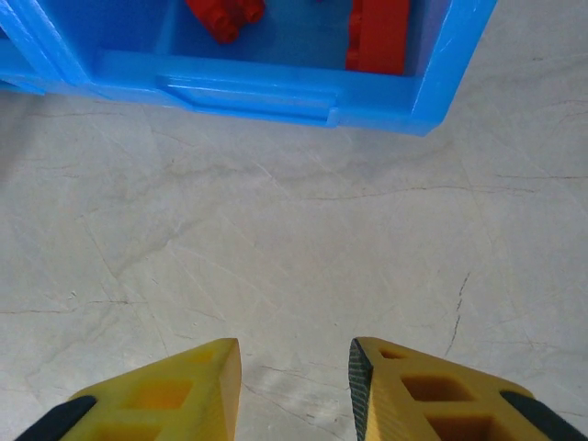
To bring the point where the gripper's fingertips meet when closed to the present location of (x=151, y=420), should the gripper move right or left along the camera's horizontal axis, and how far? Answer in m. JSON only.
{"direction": "left", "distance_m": 0.024}

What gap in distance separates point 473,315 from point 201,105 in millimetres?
170

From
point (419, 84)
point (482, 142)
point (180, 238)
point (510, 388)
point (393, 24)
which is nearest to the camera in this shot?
point (510, 388)

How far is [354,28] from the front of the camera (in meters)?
0.164

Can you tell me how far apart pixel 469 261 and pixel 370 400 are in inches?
5.25

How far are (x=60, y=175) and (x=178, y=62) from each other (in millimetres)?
124

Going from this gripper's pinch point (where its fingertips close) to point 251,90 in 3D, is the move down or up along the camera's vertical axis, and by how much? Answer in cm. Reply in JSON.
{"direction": "up", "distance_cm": 8.6}

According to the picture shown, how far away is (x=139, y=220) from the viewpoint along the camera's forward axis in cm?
20.9

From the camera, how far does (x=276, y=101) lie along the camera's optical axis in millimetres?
146

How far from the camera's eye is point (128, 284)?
213 millimetres

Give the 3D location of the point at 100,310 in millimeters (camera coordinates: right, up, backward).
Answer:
(-114, -53, -216)

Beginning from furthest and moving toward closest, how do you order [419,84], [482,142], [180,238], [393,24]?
[180,238] > [482,142] > [393,24] > [419,84]

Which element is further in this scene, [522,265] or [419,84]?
[522,265]

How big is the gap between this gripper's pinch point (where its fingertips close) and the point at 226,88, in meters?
0.104

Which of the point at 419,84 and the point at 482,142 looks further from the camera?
the point at 482,142

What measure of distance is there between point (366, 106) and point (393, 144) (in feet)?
0.189

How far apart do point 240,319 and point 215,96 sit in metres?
0.120

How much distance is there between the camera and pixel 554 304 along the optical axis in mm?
178

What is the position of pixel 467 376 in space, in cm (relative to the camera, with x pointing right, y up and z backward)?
(3.4, -3.0, -6.9)

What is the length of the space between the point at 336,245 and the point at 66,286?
0.166 metres

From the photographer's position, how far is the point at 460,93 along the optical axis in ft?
0.586

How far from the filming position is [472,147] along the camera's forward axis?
17.9 centimetres

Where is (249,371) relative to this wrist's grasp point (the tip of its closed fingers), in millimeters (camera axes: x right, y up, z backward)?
(-24, -50, -111)

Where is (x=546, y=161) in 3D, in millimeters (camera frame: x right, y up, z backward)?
(125, 30, -175)

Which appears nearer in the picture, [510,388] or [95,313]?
[510,388]

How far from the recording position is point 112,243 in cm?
21.3

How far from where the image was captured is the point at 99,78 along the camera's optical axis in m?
0.147
